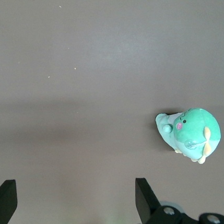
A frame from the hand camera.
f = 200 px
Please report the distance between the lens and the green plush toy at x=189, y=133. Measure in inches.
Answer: 18.2 inches.
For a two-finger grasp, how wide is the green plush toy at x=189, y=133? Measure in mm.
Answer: 140 millimeters.
